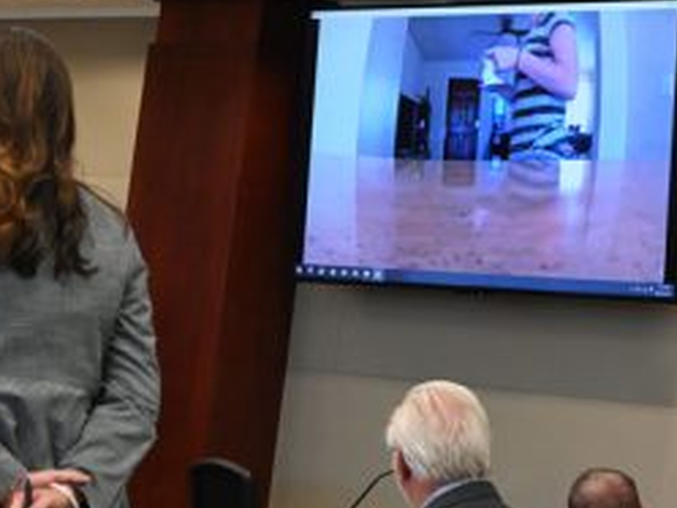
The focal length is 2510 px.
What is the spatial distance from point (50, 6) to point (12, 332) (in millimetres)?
7708

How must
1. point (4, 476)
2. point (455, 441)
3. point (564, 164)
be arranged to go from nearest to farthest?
point (4, 476), point (455, 441), point (564, 164)

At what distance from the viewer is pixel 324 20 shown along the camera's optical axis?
9776 mm

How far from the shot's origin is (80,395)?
3.84 m

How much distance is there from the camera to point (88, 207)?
3.91 m

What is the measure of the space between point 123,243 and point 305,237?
5.99m

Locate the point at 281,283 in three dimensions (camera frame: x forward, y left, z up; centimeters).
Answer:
(1019, 23, -12)

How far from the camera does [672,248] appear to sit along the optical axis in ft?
28.7

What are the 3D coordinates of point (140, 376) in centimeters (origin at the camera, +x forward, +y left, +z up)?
(395, 31, -19)

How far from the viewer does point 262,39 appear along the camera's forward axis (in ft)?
32.7

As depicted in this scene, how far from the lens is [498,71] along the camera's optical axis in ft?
30.4

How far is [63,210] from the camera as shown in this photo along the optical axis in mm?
3812

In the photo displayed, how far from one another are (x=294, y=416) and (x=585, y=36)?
215 cm

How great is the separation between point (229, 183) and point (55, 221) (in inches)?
243

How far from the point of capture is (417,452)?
4730 millimetres

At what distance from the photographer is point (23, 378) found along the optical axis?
3.78 meters

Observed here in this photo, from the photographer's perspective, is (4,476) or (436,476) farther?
(436,476)

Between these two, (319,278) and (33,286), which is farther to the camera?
(319,278)

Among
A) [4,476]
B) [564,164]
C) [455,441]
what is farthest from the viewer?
[564,164]

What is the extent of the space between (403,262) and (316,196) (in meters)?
0.52

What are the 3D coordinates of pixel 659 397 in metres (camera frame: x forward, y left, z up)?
(9.07, -1.16, -0.52)

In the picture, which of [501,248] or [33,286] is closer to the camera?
[33,286]

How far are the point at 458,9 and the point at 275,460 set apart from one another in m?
2.07
